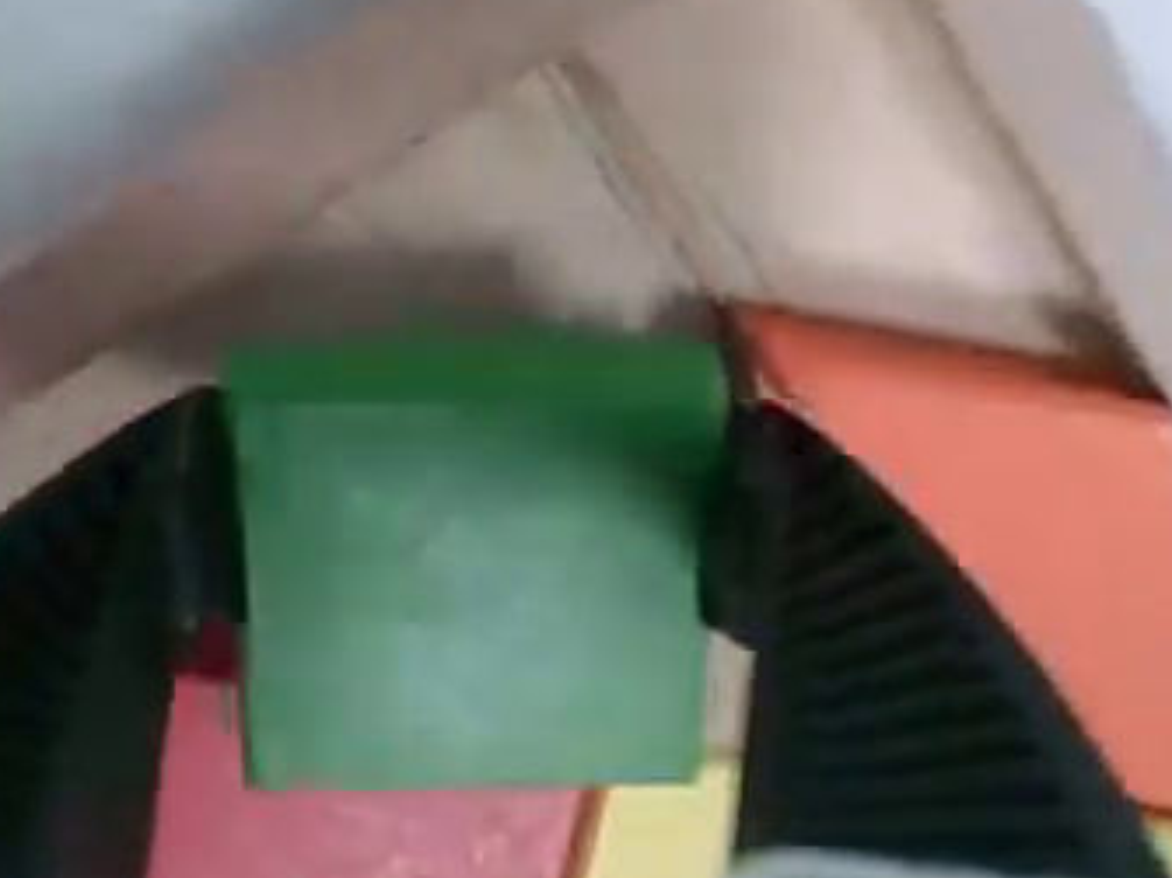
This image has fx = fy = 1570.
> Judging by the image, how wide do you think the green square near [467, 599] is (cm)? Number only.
3.4
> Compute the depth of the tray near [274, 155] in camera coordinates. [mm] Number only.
117
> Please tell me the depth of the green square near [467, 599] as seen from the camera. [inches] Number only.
4.7
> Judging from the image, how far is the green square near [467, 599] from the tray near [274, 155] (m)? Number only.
0.036
